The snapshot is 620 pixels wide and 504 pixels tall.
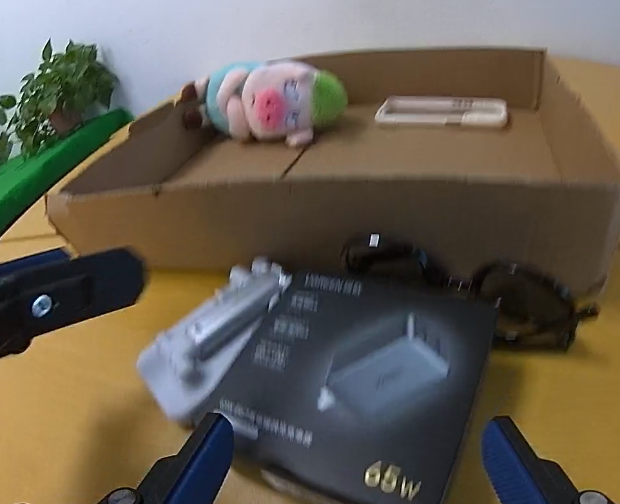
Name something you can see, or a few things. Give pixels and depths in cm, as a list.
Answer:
- grey phone stand [206,341]: 21.0 cm
- pig plush [271,106]: 40.7 cm
- white phone case [441,113]: 41.6 cm
- black charger box [367,387]: 13.7 cm
- shallow cardboard box [354,225]: 20.8 cm

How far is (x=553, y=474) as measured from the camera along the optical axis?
0.224 ft

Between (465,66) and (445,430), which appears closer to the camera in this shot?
(445,430)

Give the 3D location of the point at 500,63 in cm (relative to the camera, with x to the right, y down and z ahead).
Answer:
(21.7, -23.6, 39.9)

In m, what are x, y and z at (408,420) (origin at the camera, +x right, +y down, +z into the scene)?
(0.033, 0.057, 0.123)

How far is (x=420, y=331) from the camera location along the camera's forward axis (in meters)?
0.151

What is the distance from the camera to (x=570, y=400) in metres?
0.146

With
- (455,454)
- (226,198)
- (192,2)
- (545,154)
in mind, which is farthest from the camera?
(192,2)

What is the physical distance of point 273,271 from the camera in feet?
0.777

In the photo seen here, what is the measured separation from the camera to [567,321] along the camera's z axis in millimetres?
157

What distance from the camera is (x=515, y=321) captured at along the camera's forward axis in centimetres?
18.7

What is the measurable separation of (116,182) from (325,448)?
36.9 cm

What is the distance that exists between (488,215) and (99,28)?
4.736ft

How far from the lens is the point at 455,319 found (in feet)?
0.496

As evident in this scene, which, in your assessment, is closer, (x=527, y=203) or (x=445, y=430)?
(x=445, y=430)

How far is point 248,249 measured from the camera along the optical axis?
0.827ft

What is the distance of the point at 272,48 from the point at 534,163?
87.8 centimetres

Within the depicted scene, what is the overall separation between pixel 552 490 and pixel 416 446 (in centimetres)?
5.7
